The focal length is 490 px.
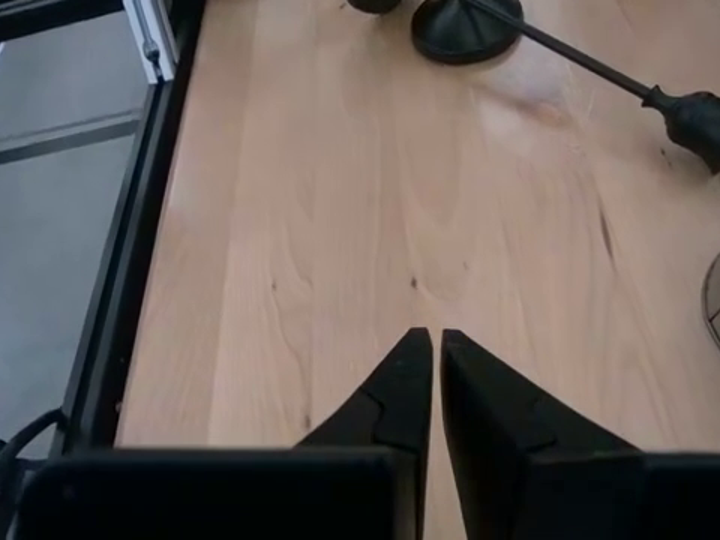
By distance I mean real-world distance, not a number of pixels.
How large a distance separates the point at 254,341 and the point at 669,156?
214 mm

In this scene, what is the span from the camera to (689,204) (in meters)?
0.20

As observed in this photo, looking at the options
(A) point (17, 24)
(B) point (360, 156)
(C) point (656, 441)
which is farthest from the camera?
(A) point (17, 24)

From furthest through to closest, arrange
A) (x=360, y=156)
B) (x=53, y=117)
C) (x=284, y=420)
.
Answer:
1. (x=53, y=117)
2. (x=360, y=156)
3. (x=284, y=420)

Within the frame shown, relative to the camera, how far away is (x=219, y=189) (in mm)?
286

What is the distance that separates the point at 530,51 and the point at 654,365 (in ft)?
0.62

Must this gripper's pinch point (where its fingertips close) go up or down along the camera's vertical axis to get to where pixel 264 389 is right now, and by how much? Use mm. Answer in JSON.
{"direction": "down", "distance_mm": 35}

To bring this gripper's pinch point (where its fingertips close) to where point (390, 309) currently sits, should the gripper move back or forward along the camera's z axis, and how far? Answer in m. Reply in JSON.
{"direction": "forward", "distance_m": 0.112}

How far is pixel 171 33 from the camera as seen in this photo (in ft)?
1.16

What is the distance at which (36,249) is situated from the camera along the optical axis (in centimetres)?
130.6

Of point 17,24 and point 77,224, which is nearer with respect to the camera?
point 17,24

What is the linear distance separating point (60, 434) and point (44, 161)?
5.040 ft

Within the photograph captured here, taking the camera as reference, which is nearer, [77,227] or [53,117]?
[77,227]

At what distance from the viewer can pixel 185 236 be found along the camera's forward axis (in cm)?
27.6

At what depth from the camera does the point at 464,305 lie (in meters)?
0.21

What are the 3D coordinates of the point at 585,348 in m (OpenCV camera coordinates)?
(0.090, 0.031, 0.189)

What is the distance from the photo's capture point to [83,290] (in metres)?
1.17

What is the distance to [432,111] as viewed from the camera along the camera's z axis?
271 mm

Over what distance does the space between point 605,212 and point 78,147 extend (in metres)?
1.58

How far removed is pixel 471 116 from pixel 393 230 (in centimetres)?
8.1

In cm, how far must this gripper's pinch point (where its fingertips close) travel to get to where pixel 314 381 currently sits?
11.6

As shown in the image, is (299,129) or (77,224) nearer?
(299,129)

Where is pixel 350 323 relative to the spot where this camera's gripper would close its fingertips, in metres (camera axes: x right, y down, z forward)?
(-0.022, 0.006, 0.115)

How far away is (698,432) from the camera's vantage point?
0.539 ft

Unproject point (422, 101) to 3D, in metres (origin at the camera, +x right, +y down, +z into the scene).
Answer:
(0.036, -0.097, 0.277)

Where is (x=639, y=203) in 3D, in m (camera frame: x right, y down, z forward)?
(0.127, -0.030, 0.211)

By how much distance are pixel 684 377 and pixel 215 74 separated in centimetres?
32.8
